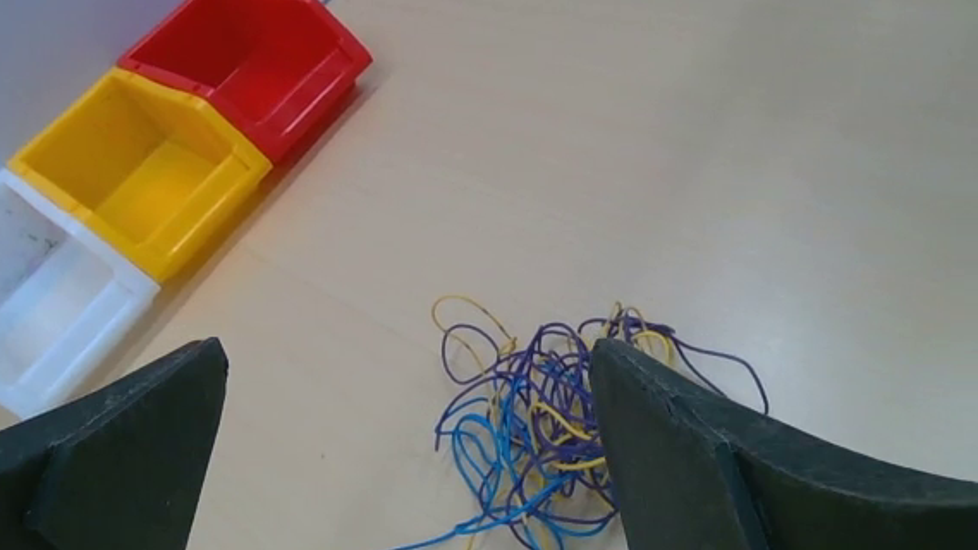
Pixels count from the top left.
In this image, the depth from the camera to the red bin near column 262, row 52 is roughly 62.1 cm.
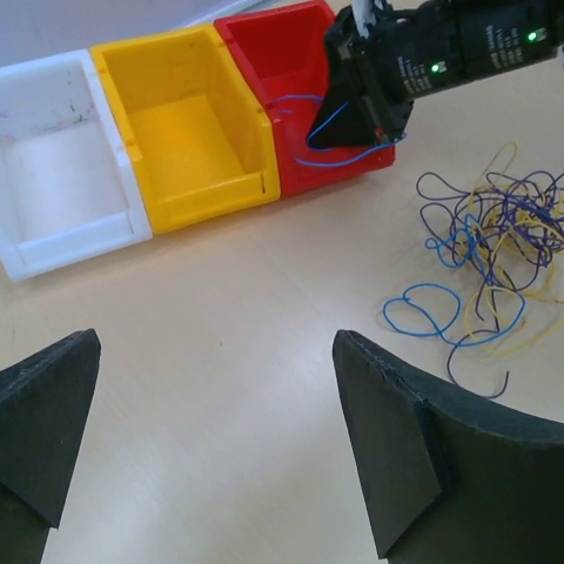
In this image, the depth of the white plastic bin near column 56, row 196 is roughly 43.2 cm.
